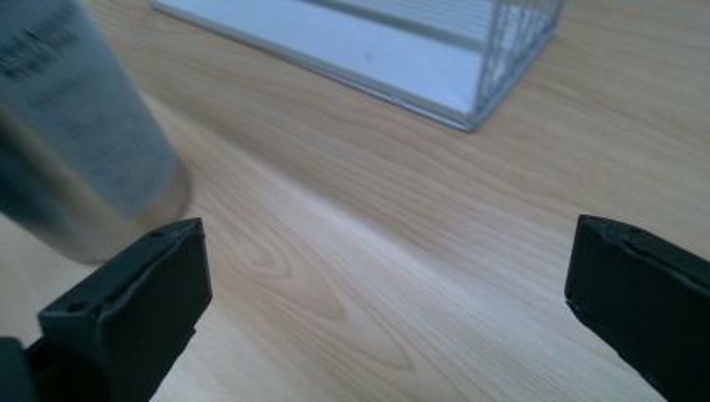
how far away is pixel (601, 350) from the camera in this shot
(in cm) 16.2 cm
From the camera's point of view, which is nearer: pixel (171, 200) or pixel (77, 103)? pixel (77, 103)
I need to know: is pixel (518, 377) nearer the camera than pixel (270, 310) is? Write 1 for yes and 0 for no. 1
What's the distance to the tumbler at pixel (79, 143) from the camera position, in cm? 15.7 cm
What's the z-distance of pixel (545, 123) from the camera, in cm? 25.3 cm
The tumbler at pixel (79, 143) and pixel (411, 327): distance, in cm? 17.1 cm
